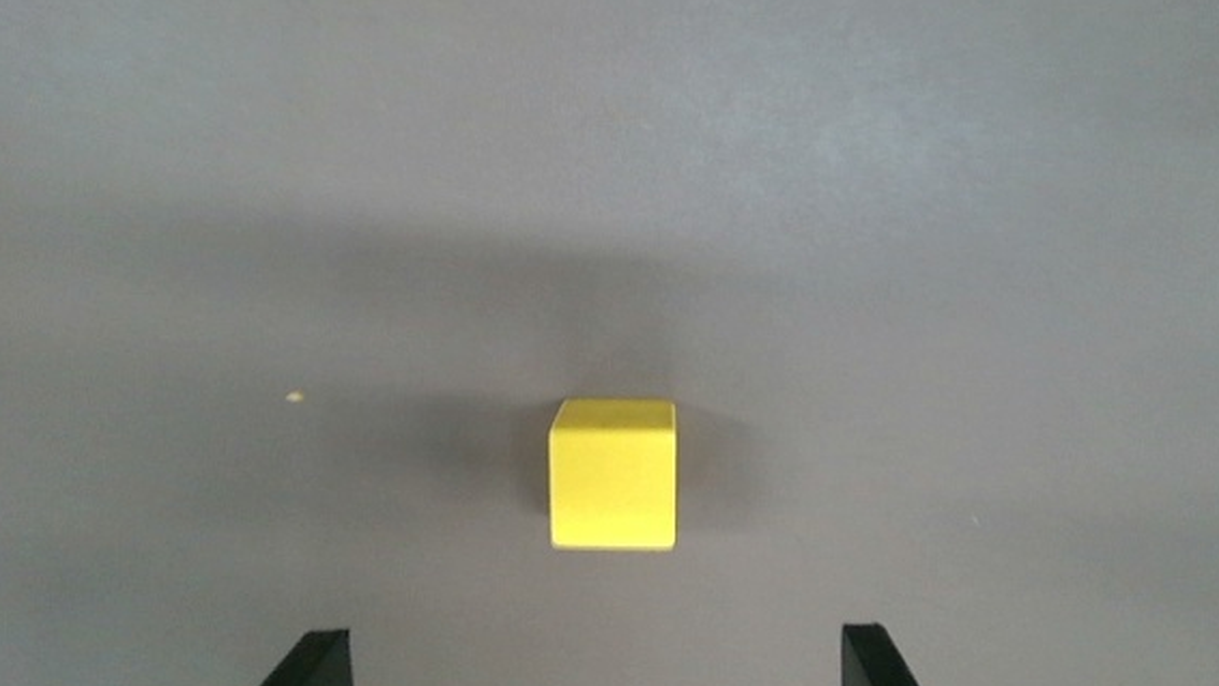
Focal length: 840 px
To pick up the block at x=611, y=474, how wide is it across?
4.8 cm.
